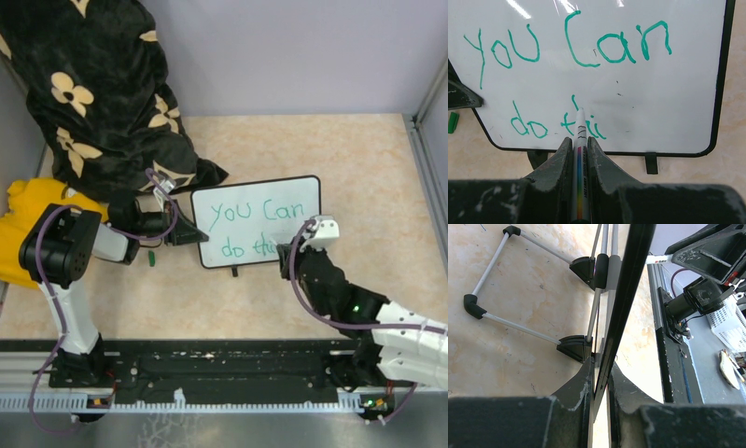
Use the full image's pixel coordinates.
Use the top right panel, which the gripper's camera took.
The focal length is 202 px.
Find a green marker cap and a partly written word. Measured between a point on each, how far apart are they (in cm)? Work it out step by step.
Green marker cap: pixel (451, 122), depth ≈ 37.7 cm
Partly written word: pixel (529, 127), depth ≈ 26.7 cm
Difference across the image ≈ 17.9 cm
Depth difference = 37.7 − 26.7 = 11.0 cm
Total distance = √(difference across the image² + depth difference²) = √(17.9² + 11.0²) = 21.0 cm
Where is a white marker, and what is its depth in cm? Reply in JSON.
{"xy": [579, 163], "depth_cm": 10.0}
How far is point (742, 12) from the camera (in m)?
0.308
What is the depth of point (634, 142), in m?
0.229
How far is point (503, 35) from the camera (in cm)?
20.6
